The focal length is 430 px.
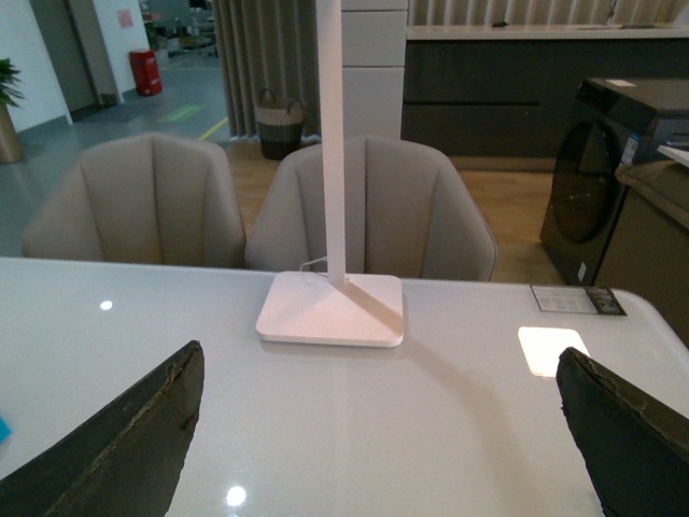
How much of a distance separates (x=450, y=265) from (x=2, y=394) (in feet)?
2.499

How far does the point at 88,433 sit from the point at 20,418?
1.916ft

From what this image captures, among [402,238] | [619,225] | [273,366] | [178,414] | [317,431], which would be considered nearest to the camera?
[178,414]

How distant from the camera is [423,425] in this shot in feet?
1.700

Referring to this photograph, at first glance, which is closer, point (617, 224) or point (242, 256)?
point (242, 256)

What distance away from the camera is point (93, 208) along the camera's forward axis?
3.151 feet

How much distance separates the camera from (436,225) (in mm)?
908

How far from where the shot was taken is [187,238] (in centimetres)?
98.5

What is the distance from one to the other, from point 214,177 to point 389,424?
666 millimetres

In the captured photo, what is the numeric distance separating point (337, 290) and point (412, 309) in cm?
12.7

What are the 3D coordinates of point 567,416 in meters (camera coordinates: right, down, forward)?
(0.050, 0.034, 0.095)

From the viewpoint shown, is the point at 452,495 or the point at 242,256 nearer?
the point at 452,495

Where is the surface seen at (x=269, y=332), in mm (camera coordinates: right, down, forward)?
(-110, 100, 627)

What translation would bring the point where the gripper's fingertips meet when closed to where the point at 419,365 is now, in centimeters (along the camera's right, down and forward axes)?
(9.6, 12.0, 49.9)

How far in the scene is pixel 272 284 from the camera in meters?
0.722

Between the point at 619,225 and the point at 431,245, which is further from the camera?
the point at 619,225

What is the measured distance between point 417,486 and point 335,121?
0.460 meters

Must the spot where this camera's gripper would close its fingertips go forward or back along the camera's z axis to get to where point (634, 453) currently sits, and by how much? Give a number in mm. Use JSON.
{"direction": "back", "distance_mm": 24}

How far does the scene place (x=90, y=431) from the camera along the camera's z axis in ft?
0.228

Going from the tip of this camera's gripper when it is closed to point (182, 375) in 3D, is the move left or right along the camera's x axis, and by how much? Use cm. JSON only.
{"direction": "left", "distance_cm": 4.1}

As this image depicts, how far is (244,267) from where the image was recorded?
928 millimetres

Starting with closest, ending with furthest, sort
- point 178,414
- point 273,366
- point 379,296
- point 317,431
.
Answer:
1. point 178,414
2. point 317,431
3. point 273,366
4. point 379,296

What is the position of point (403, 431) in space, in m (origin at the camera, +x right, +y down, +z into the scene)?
(0.070, 0.201, 0.513)

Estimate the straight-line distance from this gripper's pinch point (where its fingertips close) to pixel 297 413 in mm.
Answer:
470

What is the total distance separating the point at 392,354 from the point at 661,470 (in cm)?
55.6

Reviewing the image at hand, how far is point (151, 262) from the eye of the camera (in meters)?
1.010

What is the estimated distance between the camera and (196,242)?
0.984 meters
